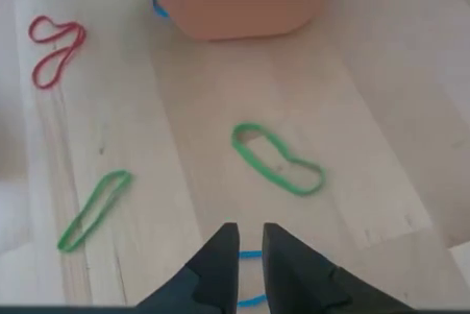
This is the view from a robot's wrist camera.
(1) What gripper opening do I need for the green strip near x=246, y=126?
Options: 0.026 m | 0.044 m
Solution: 0.026 m
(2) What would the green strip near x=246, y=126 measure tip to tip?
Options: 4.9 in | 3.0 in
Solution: 3.0 in
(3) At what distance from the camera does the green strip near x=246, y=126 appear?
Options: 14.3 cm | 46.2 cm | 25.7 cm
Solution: 25.7 cm
